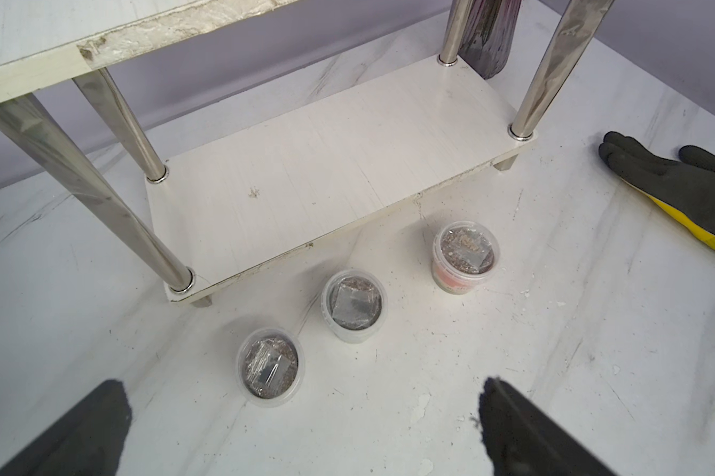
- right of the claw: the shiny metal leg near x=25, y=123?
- no
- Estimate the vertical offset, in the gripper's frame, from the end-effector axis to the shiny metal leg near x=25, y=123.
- up by 3.4 cm
